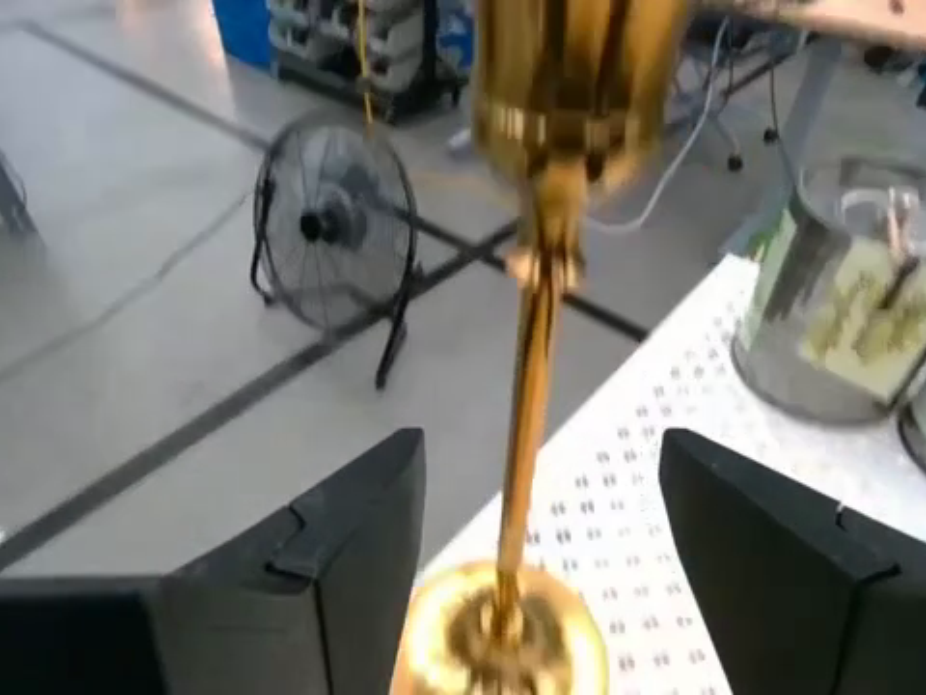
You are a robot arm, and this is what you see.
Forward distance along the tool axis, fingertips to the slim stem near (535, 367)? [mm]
Along where the gripper points, the separation between its tips and the slim stem near (535, 367) is 6 mm.
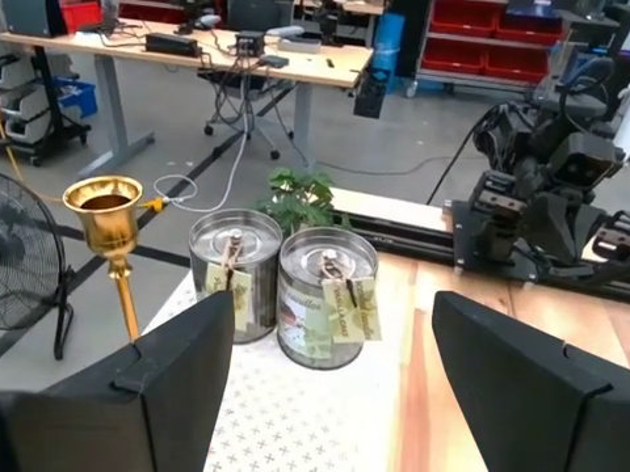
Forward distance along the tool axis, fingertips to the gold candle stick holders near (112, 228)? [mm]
Along where the gripper points, the separation between its tips and the gold candle stick holders near (112, 228) is 78 mm.
